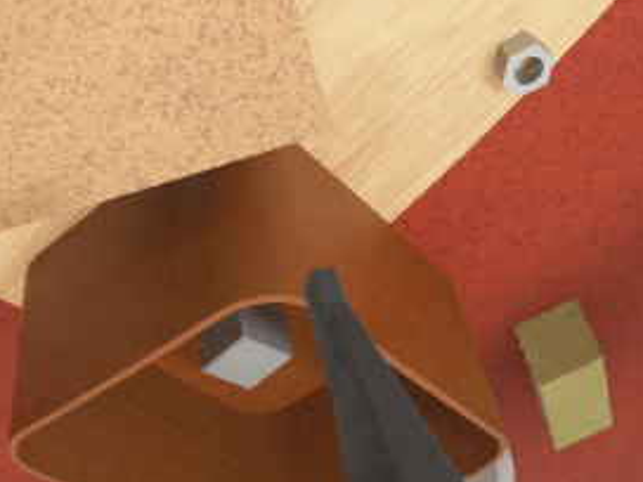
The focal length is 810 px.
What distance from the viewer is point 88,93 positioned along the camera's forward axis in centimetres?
20.7

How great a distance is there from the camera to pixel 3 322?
1.135 ft

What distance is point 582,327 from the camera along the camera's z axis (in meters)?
0.402

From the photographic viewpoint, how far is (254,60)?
0.211 meters

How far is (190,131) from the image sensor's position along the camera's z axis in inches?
8.78
